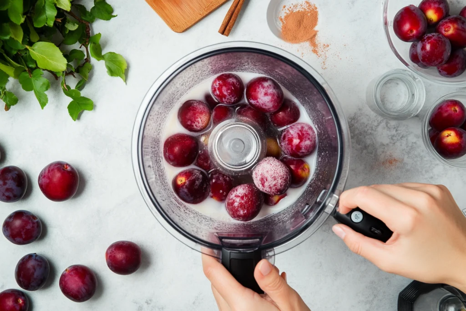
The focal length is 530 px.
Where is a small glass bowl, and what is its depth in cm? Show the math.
Location: (396, 94)
Edge pixels: (366, 97), (425, 92)
Size in the image = sqrt((425 - 366)^2 + (97 - 92)^2) = 59 px
Actual size: about 5.9 cm
Distance from the camera = focal length * actual size / size in the image = 530 * 5.9 / 59 = 53.0 cm
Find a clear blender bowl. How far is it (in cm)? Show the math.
Location: (265, 226)
Edge pixels: (138, 118), (343, 183)
Size in the image = sqrt((343 - 138)^2 + (183 - 118)^2) = 215 px
Actual size: about 18.1 cm
Distance from the camera = focal length * actual size / size in the image = 530 * 18.1 / 215 = 44.6 cm
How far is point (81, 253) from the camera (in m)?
0.543
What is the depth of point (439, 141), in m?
0.505
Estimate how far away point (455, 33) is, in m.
0.494
